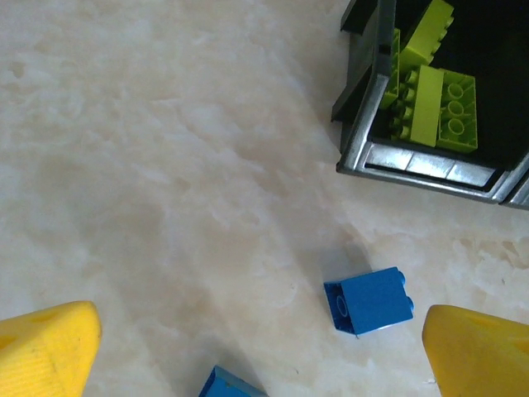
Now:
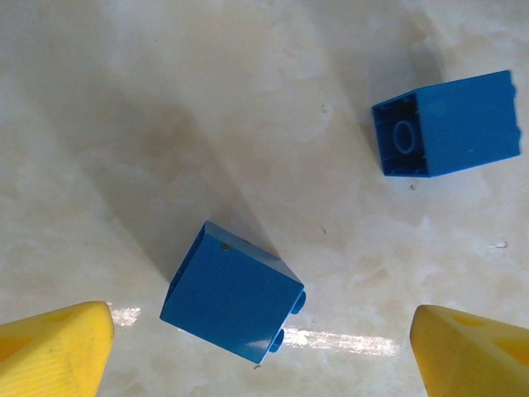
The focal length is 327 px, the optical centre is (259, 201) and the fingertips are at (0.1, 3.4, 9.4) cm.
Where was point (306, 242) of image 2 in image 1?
[284, 381]
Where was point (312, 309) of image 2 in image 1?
out of view
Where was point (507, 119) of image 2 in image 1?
[400, 295]
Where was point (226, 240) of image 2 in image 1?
[228, 379]
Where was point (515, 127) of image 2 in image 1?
[407, 300]
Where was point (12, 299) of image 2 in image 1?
out of view
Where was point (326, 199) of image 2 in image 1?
[297, 348]
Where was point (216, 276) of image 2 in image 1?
out of view
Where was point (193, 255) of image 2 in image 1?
[207, 391]
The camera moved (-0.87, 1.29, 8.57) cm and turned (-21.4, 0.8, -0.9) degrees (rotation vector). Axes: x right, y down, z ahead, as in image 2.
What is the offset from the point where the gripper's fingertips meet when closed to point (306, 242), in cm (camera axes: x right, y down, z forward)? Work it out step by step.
In image 1: (284, 381)
Lens distortion: small
With the camera's turn undone = (284, 381) rotated by (21.4, -0.8, 0.9) degrees = (275, 244)
Shift in x = 275 - 306 = -31 px
Pixels from centre = 275 - 259 = 16 px
Depth = (focal length · move right - pixels from centre · move ahead) / shift = (327 · (-0.87) - 16 · 8.57) / (-31) = (-284.49 - 137.12) / (-31) = -421.61 / (-31) = 13.6 cm
Right of the camera = (x - centre x) · depth / focal length = (306 - 259) · 13.6 / 327 = 2.0 cm
Down from the camera = (y - centre y) · depth / focal length = (242 - 201) · 13.6 / 327 = 1.7 cm
From the fingertips = (right, down, depth) - fingertips = (2.0, 1.7, 13.6) - (0.1, 3.4, 9.4) = (1.9, -1.7, 4.2) cm
Between the fingers? no
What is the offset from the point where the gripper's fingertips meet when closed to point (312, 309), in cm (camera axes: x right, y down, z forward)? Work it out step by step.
In image 1: out of view, so can't triangulate
Depth ≈ 14.6 cm
Right of the camera = (x - centre x) · depth / focal length = (312 - 259) · 14.6 / 327 = 2.4 cm
Down from the camera = (y - centre y) · depth / focal length = (309 - 201) · 14.6 / 327 = 4.8 cm
From the fingertips = (right, down, depth) - fingertips = (2.4, 4.8, 14.6) - (0.1, 3.4, 9.4) = (2.3, 1.4, 5.2) cm
Between the fingers? no
